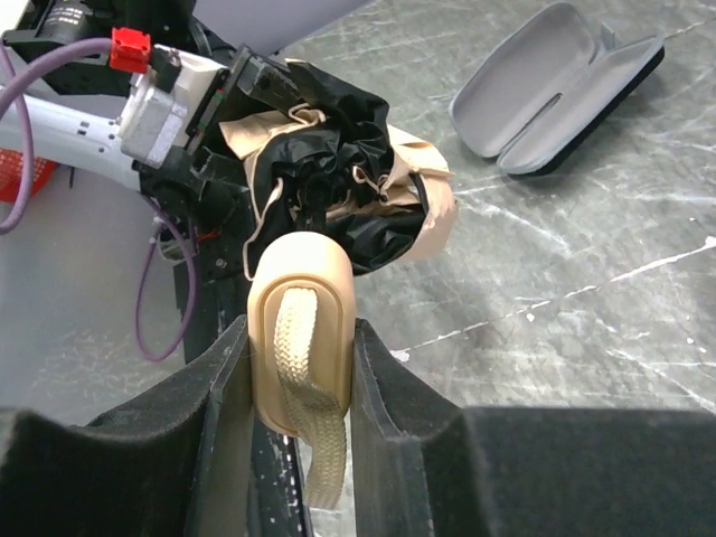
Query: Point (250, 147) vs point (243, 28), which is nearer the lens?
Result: point (250, 147)
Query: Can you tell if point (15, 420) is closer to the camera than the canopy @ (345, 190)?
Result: Yes.
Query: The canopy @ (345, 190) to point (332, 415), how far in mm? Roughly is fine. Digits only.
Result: 172
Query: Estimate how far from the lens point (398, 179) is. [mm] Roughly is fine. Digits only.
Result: 299
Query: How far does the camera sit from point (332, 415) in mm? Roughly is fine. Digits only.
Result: 125
